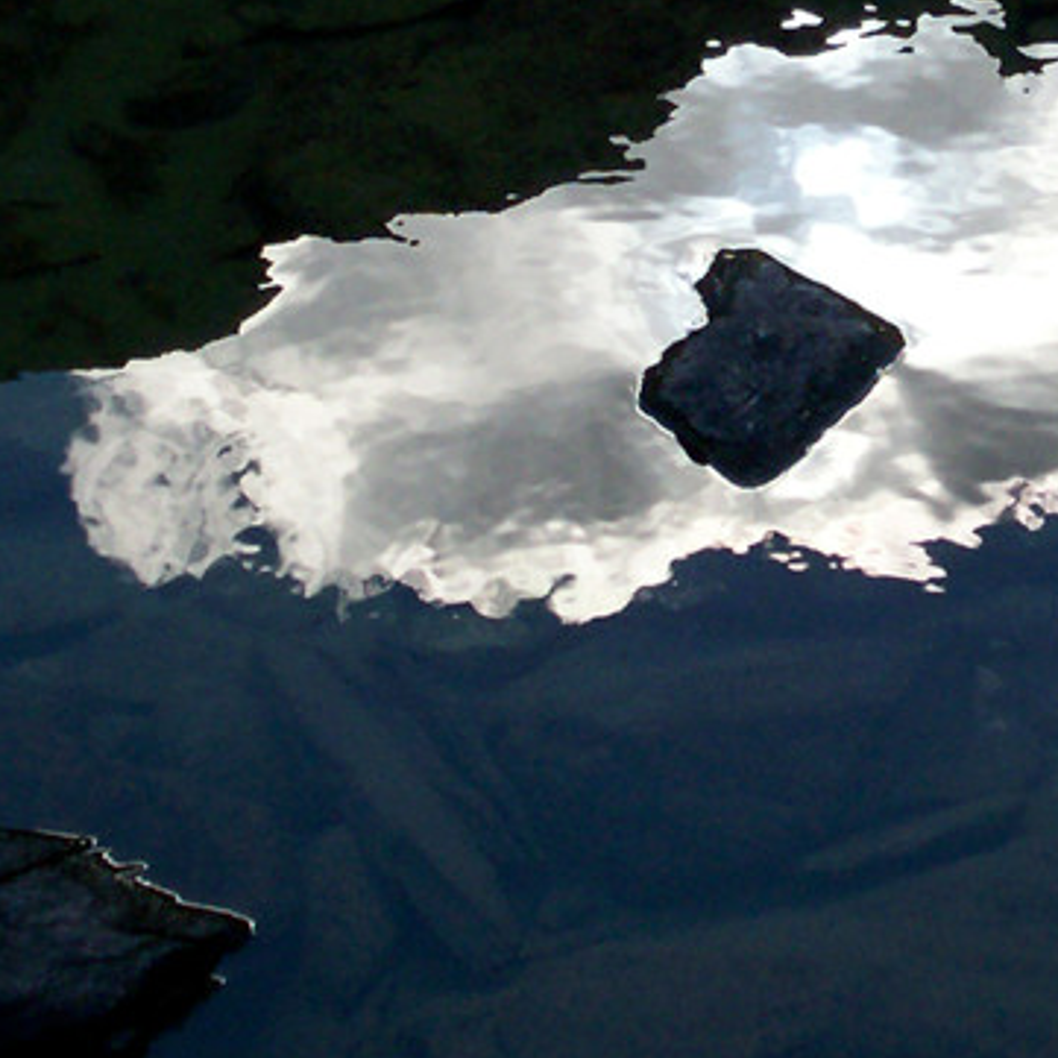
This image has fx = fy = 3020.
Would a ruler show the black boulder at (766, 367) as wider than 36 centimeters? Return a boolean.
false

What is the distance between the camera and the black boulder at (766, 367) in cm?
294

